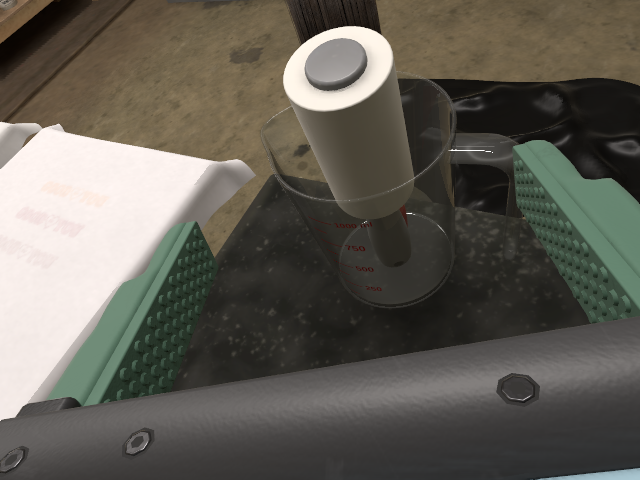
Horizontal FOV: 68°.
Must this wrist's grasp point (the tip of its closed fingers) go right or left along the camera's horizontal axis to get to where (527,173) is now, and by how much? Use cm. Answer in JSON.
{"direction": "right", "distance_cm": 4.5}

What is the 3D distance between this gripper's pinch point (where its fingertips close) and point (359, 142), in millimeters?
83

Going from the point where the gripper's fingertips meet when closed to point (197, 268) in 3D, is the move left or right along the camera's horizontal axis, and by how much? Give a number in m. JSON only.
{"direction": "left", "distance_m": 0.049}

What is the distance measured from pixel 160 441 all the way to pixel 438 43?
2.065 m

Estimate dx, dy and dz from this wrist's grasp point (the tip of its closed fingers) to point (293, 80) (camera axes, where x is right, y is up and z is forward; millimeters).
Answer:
(-22, 65, 69)

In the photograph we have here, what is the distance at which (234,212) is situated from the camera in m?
1.649

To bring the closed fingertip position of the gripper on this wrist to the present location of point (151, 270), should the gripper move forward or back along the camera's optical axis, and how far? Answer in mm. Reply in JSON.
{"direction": "back", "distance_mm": 18}

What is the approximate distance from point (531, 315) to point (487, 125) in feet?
4.403

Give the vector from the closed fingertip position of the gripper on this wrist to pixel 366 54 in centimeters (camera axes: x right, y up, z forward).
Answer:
(1.1, 7.5, 6.4)

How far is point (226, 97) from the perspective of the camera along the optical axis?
210.0 centimetres

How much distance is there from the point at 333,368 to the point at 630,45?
1.960m

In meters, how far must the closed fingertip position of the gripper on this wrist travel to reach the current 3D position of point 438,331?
0.236

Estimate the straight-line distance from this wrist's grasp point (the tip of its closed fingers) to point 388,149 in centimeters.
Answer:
9.8

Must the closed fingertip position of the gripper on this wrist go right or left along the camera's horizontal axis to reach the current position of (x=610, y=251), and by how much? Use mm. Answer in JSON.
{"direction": "right", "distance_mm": 45}

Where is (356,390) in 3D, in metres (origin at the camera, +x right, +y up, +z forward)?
(0.005, -0.020, 0.063)

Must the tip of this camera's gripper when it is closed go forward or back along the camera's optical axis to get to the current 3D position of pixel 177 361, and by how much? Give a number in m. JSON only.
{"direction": "back", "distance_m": 0.025}

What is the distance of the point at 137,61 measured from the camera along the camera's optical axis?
8.403 ft

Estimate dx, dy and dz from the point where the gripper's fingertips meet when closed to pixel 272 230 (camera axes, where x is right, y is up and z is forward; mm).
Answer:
(-57, 0, 318)

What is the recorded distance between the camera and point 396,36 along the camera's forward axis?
2.010 metres

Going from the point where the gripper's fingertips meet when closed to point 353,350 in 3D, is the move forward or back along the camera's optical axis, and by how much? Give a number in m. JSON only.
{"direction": "forward", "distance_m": 0.218}
